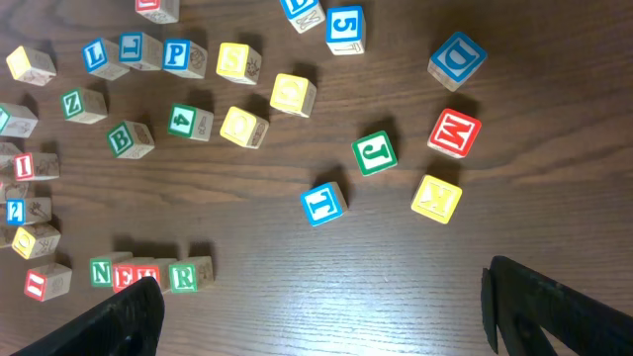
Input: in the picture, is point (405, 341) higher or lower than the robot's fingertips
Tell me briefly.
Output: In the picture, point (405, 341) appears lower than the robot's fingertips.
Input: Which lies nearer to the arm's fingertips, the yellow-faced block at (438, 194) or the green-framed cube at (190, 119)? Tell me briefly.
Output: the yellow-faced block
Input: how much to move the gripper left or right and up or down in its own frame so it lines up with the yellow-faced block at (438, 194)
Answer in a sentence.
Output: Move the gripper 9.7 cm to the right and 4.5 cm down.
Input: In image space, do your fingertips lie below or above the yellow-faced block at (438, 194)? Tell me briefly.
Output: The fingertips appear below the yellow-faced block at (438, 194) in the 2D image.
